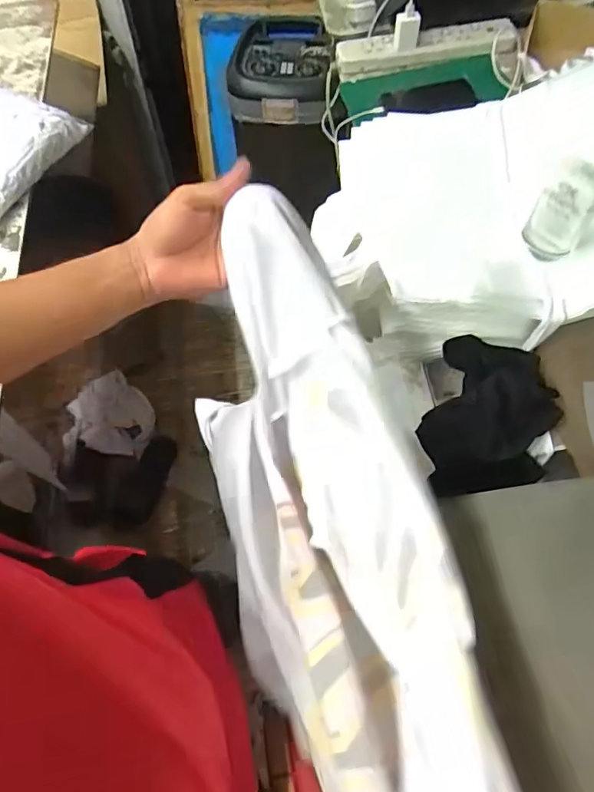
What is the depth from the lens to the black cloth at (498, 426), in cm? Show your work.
Edge pixels: (469, 335), (469, 494)
Real size across the line of sight ≈ 20.2 cm
Apparent size = 494 - 335 = 159 px
Focal length ≈ 520 px
Depth = focal length * real size / apparent size = 520 * 20.2 / 159 = 66.1 cm
